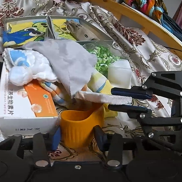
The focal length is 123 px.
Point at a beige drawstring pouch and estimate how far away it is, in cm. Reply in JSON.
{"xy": [81, 30], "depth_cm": 38.4}
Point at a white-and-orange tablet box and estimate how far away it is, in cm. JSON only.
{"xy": [27, 100], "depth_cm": 14.9}
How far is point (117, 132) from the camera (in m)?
0.187
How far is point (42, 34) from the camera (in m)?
0.375
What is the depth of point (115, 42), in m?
0.445
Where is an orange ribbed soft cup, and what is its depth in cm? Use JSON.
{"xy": [81, 125], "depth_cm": 13.6}
